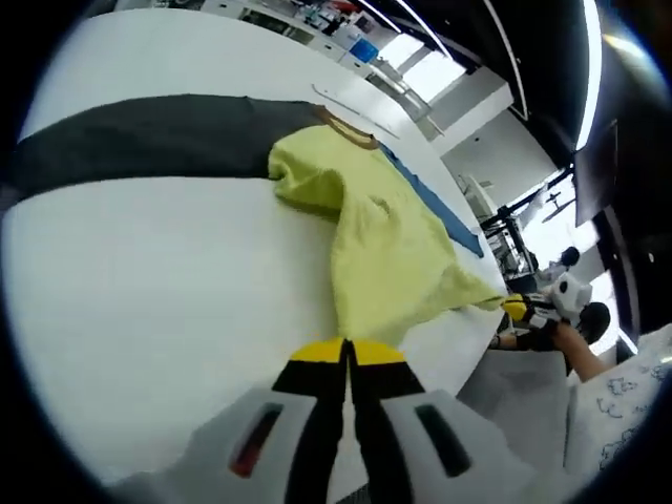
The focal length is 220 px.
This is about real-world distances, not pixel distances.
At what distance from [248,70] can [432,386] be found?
0.522 metres

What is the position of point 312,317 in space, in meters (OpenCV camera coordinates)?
(-0.024, 0.051, 0.150)

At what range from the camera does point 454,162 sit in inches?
179.00

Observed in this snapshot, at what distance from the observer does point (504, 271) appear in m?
1.891

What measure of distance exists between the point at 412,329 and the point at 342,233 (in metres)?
0.127

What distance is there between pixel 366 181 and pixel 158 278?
267 millimetres

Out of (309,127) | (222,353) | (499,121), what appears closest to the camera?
(222,353)

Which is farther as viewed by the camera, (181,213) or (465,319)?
(465,319)

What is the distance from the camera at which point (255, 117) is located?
0.207 metres

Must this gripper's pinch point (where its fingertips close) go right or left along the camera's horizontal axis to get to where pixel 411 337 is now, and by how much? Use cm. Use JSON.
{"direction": "right", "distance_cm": 7.0}

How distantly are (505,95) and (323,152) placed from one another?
498.7cm

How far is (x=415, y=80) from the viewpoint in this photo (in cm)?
446.3

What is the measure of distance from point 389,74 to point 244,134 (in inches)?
204.01

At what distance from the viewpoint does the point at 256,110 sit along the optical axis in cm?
21.4

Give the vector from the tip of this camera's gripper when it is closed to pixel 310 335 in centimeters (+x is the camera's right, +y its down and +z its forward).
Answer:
(-2.2, 1.1, 1.8)

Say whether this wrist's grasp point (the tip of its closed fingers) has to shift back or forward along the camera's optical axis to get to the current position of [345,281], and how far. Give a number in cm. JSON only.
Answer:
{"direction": "forward", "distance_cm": 3.4}

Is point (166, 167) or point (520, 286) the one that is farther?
point (520, 286)

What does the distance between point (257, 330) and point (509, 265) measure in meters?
2.475

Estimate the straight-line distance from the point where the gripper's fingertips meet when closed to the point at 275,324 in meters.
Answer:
0.043

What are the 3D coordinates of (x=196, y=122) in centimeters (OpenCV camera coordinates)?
(-14.3, -11.9, 15.1)

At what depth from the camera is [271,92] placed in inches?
10.42

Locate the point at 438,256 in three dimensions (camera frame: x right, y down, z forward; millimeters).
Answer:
(127, 14, 287)

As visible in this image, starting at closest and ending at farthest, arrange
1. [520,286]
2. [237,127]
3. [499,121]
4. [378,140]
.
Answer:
[237,127]
[378,140]
[520,286]
[499,121]

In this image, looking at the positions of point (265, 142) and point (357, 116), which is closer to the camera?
point (265, 142)

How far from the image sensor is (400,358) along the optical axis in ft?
0.295

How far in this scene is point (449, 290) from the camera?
277mm

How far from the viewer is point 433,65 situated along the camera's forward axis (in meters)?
4.027
